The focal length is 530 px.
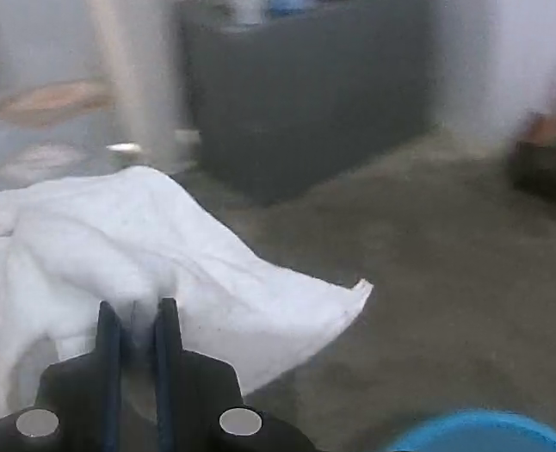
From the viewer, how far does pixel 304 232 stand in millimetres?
1079

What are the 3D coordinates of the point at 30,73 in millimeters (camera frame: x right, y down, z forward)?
(-577, -365, 1129)

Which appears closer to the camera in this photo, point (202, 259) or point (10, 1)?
point (202, 259)

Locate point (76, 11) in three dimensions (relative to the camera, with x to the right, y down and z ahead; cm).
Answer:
(-44.1, -49.1, 107.7)

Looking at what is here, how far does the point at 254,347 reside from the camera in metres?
0.14

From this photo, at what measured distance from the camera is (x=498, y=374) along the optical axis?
0.76 metres

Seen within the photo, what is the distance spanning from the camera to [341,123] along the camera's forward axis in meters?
1.14

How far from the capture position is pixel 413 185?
1.19 metres

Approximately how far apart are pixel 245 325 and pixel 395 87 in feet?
3.75

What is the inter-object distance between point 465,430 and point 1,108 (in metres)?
0.65

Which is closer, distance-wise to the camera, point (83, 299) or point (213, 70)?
point (83, 299)

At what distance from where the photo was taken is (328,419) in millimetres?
730

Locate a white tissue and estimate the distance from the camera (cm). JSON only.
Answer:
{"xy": [121, 244], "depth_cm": 13.5}

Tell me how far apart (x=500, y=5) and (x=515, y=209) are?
44.9 cm

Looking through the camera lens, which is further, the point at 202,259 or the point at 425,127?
the point at 425,127

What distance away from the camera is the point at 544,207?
1082 millimetres

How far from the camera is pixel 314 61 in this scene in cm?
102.8

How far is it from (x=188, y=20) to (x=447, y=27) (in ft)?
2.15
